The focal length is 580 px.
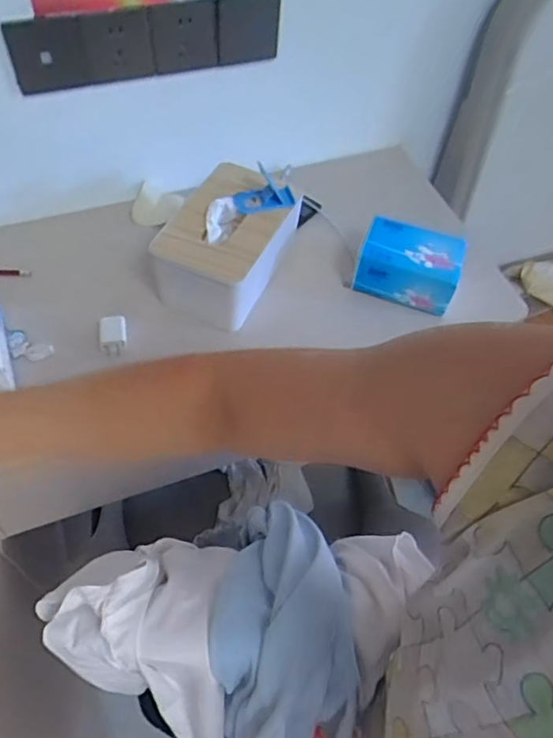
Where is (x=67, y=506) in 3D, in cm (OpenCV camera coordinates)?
(-27.9, 18.4, 77.5)

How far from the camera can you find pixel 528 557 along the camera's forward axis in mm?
239

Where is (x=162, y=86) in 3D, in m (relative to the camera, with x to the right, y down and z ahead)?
(-0.153, -0.380, 0.787)

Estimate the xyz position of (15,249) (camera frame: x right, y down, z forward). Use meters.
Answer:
(-0.367, -0.168, 0.822)

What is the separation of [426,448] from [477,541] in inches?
2.08

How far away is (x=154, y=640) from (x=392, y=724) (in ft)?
0.780

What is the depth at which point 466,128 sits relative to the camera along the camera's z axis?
990 millimetres

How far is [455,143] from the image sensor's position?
39.80 inches

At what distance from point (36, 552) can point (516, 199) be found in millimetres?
1195

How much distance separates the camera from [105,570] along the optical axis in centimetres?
60.5

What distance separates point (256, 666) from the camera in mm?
457

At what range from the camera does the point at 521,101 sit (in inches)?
38.74

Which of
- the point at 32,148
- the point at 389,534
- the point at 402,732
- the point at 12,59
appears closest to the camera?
the point at 402,732

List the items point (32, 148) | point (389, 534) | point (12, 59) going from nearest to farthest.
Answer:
point (389, 534) → point (12, 59) → point (32, 148)

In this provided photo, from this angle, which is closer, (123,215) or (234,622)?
(234,622)

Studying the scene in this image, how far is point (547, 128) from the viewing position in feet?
3.528

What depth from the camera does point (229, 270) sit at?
71.4 cm

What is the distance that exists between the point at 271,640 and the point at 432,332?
274mm

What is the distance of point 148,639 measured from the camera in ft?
1.558

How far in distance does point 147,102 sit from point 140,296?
0.887 ft

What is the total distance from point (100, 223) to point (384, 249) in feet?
1.359

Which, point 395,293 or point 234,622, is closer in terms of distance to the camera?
point 234,622

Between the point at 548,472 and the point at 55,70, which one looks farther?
the point at 55,70
